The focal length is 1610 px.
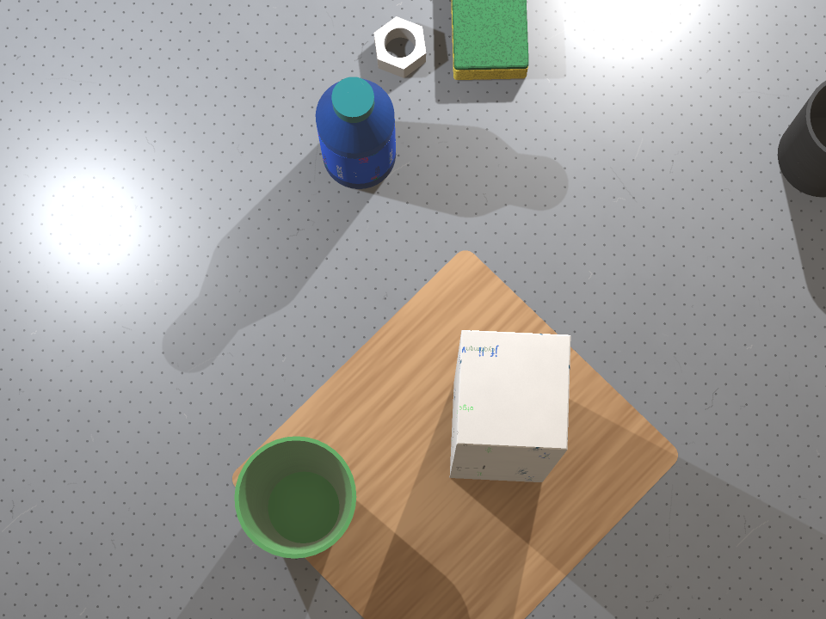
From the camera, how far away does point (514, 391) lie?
40.20 inches

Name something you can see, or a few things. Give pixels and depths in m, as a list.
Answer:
- box (509, 405): 1.019 m
- cup (295, 497): 1.209 m

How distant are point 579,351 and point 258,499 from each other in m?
0.270

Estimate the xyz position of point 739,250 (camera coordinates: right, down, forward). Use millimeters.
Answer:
(254, -46, 1253)

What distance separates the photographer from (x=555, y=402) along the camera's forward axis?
3.345 feet

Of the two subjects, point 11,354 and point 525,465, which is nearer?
point 525,465

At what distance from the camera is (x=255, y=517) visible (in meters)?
1.163

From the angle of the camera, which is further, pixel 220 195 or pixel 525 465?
pixel 220 195

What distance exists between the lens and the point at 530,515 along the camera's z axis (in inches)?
47.65

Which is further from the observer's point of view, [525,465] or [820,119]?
[820,119]

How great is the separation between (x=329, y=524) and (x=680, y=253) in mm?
341

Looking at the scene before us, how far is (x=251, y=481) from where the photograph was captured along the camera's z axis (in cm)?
115.1

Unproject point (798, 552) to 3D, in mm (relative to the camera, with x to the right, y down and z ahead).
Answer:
(288, 182, 1205)

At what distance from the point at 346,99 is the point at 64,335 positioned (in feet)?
0.971

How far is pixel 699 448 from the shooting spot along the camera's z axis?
1.221 meters

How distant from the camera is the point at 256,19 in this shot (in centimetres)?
129.2

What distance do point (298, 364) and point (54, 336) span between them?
18.9 centimetres

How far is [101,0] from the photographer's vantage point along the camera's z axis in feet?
4.251
